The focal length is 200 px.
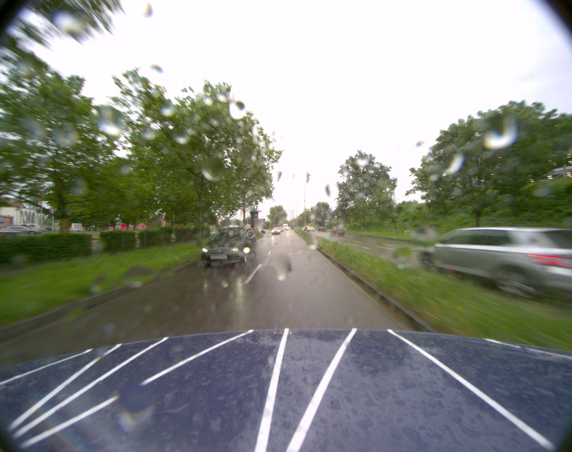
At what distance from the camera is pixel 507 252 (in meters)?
4.24

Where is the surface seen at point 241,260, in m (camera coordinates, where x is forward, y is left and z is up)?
(8.16, 1.87, -1.32)

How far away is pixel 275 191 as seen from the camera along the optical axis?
29.5 m

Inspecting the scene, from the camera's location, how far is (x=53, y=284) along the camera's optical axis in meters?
5.57

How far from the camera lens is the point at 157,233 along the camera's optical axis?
2060 centimetres

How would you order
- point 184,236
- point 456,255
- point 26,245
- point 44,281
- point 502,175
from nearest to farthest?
point 456,255, point 44,281, point 26,245, point 502,175, point 184,236

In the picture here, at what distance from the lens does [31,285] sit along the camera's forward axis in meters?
6.02

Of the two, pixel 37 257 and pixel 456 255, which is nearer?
pixel 456 255

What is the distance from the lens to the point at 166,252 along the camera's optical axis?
12957mm

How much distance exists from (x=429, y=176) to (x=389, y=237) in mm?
10428

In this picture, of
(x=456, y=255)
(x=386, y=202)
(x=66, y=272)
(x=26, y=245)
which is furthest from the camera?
(x=386, y=202)

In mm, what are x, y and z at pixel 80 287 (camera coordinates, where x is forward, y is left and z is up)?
(4954, 5096, -1460)

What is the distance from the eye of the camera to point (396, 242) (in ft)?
82.3

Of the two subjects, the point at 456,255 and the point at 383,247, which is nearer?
the point at 456,255

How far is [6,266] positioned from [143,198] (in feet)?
33.9

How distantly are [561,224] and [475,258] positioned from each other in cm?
2121

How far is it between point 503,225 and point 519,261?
79.3ft

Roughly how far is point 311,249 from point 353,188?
131 feet

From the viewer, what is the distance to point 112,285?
535 centimetres

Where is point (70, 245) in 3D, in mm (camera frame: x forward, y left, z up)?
(12381, 13386, -1052)

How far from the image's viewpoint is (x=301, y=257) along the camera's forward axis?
11045 mm

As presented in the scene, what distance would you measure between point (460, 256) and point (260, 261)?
7547 millimetres

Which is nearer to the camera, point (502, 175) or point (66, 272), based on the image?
point (66, 272)
